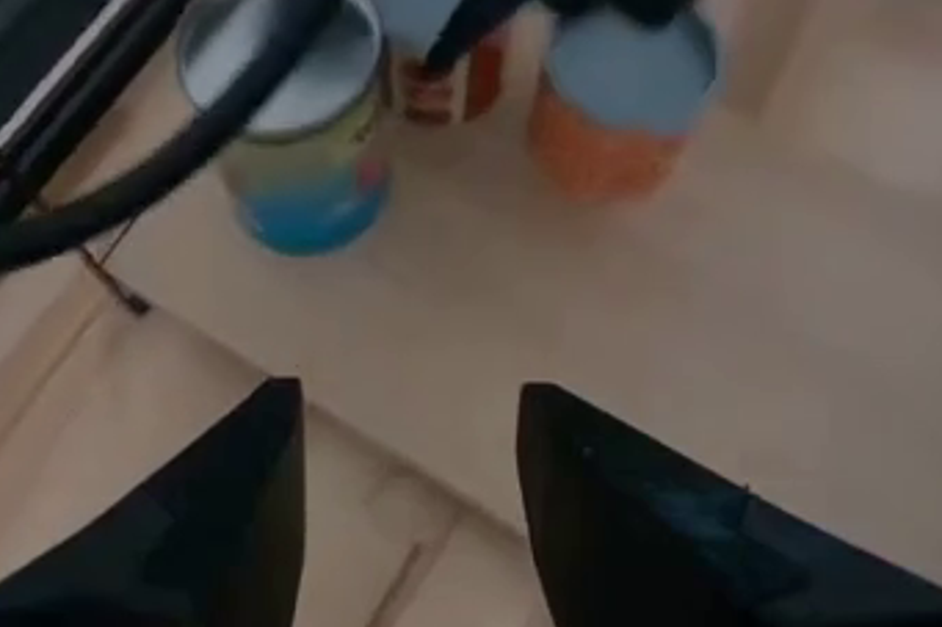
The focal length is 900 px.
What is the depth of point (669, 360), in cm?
33.6
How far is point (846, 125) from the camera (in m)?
0.415
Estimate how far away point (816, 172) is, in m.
0.359
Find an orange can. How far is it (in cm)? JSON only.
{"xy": [631, 78], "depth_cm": 32.0}
